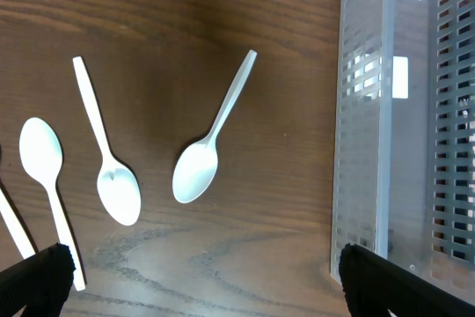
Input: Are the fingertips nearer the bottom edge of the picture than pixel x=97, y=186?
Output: yes
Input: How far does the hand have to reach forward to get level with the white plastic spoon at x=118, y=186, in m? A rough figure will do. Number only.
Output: 0.16
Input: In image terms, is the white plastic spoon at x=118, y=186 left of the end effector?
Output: yes
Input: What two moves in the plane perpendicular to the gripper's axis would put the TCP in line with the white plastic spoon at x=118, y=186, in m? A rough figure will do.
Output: left 0.08 and down 0.07
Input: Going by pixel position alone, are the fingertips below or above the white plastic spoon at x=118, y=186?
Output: below
